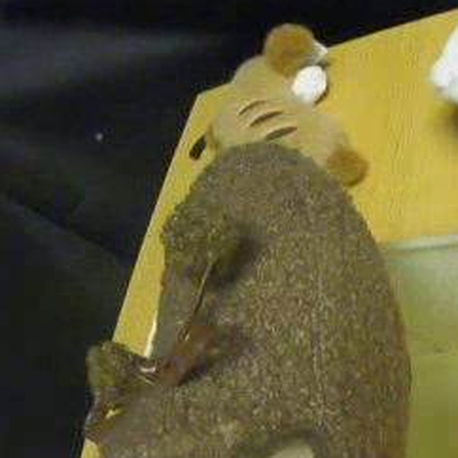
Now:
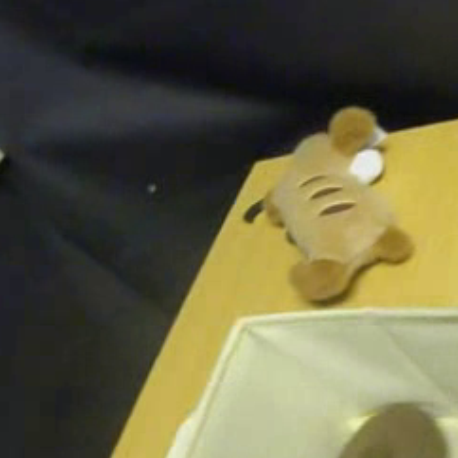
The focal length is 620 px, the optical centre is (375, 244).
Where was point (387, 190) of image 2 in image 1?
[332, 107]
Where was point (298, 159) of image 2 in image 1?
[236, 87]
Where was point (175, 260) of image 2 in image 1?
[132, 209]
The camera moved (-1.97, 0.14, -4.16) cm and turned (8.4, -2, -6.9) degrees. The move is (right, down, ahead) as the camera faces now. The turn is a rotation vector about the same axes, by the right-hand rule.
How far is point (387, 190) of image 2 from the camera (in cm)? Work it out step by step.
Same point in image 1: (332, 107)
Lens distortion: too large to triangulate
Depth by eye ≈ 67.1 cm
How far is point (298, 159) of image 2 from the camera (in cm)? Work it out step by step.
Same point in image 1: (236, 87)
Lens distortion: too large to triangulate
Depth by eye ≈ 67.5 cm
